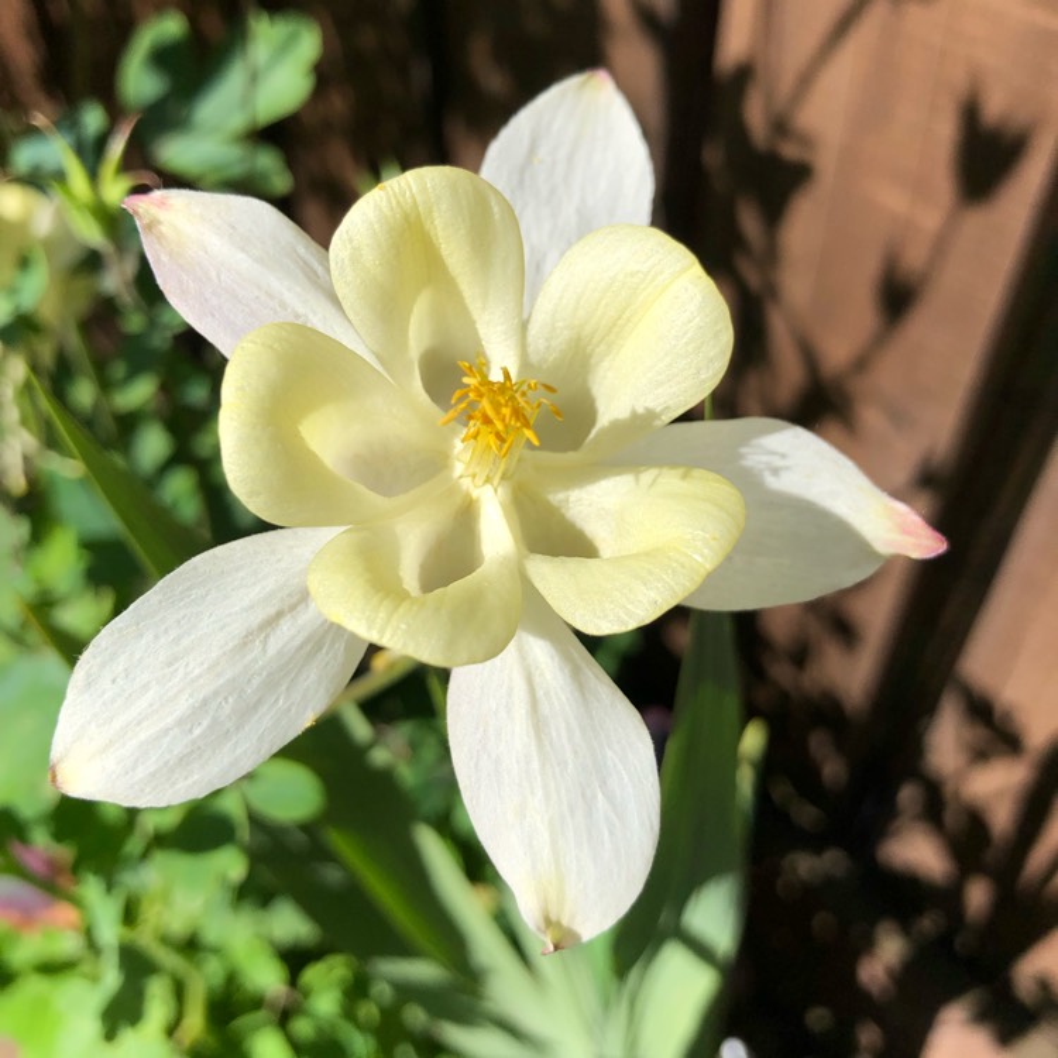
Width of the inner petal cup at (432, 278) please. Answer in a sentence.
My estimate is 0.6 inches.
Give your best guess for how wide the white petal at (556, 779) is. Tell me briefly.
Something like 0.6 inches.
